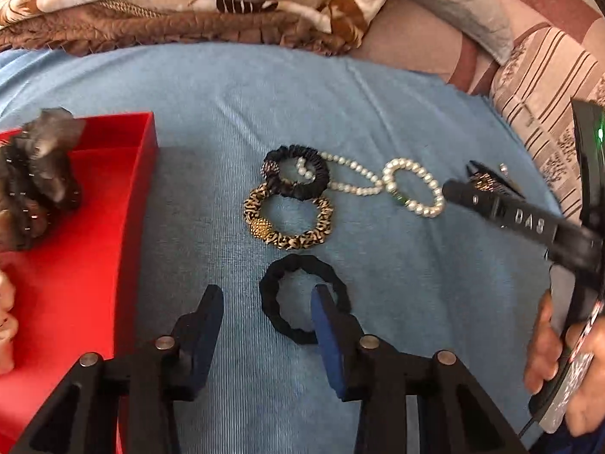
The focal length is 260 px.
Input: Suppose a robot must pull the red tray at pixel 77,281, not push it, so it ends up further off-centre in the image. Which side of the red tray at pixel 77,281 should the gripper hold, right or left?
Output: Left
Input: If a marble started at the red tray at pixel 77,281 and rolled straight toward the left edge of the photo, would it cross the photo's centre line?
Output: No
